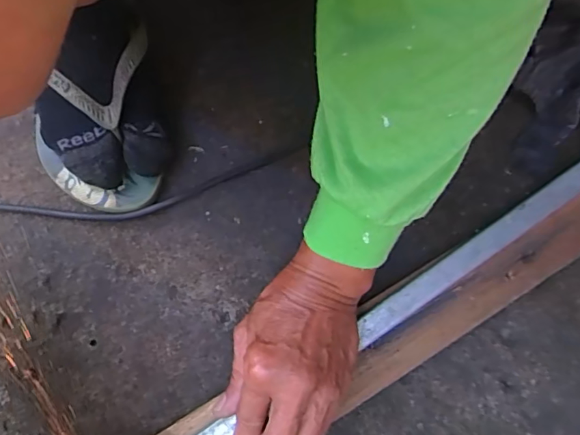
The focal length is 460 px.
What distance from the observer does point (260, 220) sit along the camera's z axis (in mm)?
402

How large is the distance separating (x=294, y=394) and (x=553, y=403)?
225mm

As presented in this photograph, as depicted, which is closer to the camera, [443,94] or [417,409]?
[443,94]

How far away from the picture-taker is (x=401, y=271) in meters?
0.394

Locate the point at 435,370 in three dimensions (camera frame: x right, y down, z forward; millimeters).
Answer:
(117, 123, 368)

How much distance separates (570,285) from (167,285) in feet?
1.092

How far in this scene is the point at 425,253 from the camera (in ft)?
1.274

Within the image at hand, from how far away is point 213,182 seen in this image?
0.404m

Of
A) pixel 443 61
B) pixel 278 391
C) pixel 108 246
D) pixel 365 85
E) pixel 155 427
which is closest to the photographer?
pixel 443 61

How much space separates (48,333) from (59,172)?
0.445 feet

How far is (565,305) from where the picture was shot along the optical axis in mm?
383

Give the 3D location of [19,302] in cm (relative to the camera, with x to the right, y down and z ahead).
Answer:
(-22.7, 7.2, 37.6)

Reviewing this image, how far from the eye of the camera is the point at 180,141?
415mm

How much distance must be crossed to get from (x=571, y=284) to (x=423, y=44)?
10.77 inches

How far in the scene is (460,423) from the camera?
356 millimetres

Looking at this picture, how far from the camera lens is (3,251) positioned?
1.272 feet

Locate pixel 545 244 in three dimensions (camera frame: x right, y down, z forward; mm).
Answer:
(209, 23, 382)

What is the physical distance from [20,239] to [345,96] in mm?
306

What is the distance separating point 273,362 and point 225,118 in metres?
0.236

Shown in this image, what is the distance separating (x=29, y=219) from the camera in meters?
0.393

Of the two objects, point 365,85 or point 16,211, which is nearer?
point 365,85

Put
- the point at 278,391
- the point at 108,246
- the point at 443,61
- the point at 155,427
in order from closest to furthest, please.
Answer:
the point at 443,61
the point at 278,391
the point at 155,427
the point at 108,246

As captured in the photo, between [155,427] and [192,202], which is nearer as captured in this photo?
[155,427]
